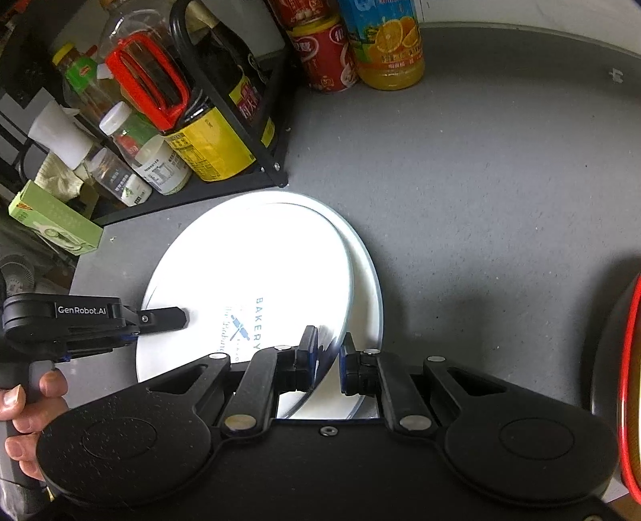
Query: What's the distance from my viewpoint to the spot at pixel <407, 158>?
Result: 247mm.
Query: Need the closer of the spot at pixel <108, 141> and the spot at pixel <339, 223> to the camera.
Result: The spot at pixel <339, 223>.
Query: Range to the spot at pixel <423, 168>?
Result: 237mm.
Query: closest to cam between the spot at pixel <379, 227> and the spot at pixel <255, 21>?
Result: The spot at pixel <379, 227>.
Query: Distance from the spot at pixel <423, 168> to the spot at pixel <413, 64>?
Result: 133mm.
